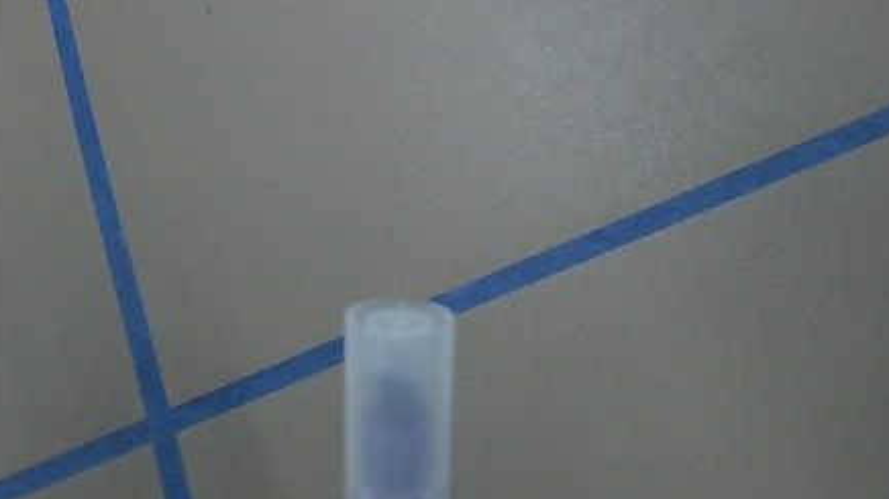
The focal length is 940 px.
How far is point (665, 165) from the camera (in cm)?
35.6
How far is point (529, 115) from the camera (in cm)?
38.3
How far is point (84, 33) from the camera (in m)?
0.475
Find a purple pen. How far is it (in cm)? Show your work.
Pixel: (396, 341)
Edges: (345, 482), (449, 482)
Size in pixels = 449 - 345 = 104 px
Physical size ≈ 1.6 cm
Depth = focal length * physical size / size in pixels = 940 * 1.6 / 104 = 14.5 cm
